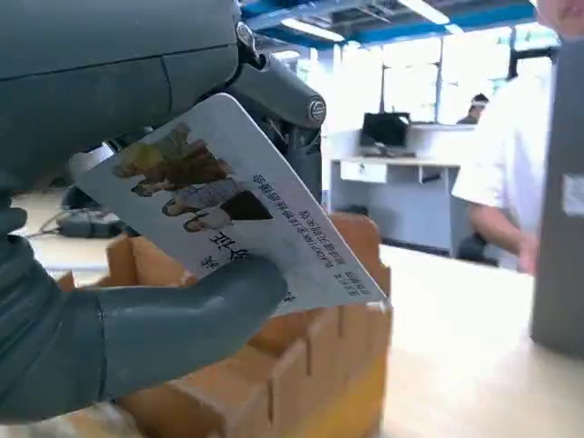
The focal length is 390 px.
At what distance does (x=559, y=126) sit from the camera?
26.4cm

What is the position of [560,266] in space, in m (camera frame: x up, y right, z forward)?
(-0.037, 0.209, 0.295)

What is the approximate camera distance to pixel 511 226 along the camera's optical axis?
2.599ft

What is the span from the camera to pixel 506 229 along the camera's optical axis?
79.1 cm

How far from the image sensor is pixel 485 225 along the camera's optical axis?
32.20 inches

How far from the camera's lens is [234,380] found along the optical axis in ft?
0.737

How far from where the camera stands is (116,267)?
311mm

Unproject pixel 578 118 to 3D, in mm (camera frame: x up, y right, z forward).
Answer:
(68, 192, 256)

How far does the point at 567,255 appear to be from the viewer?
0.288 metres

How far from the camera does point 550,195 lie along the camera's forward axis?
0.282m

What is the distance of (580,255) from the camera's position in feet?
0.928
